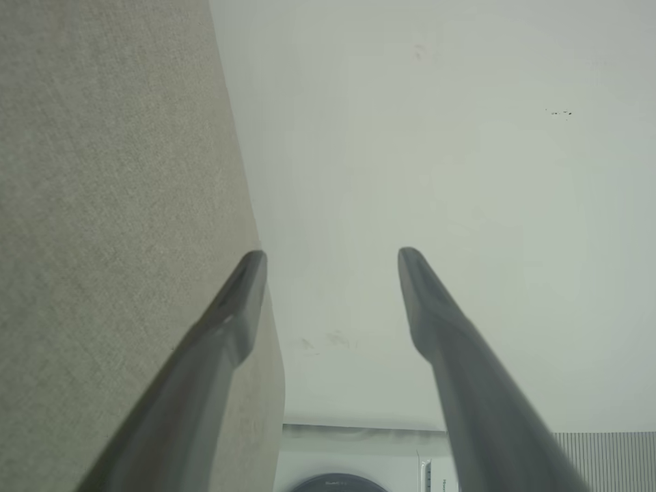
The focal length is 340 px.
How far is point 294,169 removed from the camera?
2.112 ft

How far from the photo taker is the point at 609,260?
0.726 metres

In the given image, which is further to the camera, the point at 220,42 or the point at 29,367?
the point at 220,42

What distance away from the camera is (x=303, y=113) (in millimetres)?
579

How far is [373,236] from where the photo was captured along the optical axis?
28.69 inches

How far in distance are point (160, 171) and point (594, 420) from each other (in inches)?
57.94

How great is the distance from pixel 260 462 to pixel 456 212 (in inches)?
21.95

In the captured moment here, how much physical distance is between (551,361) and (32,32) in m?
1.205

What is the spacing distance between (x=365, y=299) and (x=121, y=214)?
70.6cm

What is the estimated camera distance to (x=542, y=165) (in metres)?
0.606

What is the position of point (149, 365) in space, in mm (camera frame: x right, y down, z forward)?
(-117, 78, 225)

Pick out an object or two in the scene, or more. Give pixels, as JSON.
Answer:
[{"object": "round door", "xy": [339, 485]}]

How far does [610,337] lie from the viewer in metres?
0.880

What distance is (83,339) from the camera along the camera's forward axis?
173 millimetres

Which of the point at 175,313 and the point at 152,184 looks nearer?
the point at 152,184

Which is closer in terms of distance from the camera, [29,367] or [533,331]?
[29,367]

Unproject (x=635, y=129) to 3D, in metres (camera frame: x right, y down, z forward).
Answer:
(0.553, -0.209, 0.547)

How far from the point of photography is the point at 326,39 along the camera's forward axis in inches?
19.98
